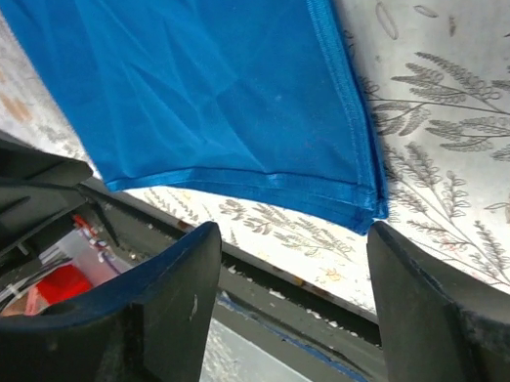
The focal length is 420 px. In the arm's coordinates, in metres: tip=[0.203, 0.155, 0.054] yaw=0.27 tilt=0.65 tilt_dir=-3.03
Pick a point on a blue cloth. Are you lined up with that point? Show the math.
Blue cloth: pixel (175, 28)
Spot straight below the gripper: (360, 158)
Error right in the picture ≈ -0.106 m
Error up in the picture ≈ 0.027 m
Picture right, in the arm's axes = (cos(yaw), sin(yaw)) = (cos(0.27), sin(0.27)) = (0.964, 0.267)
Picture up, in the arm's axes = (-sin(yaw), cos(yaw)) = (-0.267, 0.964)
Move = error right × picture right + error up × picture up = -0.106 × (0.964, 0.267) + 0.027 × (-0.267, 0.964) = (-0.109, -0.002) m
New position = tip + move = (0.203, 0.155) + (-0.109, -0.002) = (0.094, 0.153) m
Length of the move = √((-0.109)² + (-0.002)²) = 0.109 m
Lined up (within 0.02 m)? 0.109 ≥ 0.02, so no
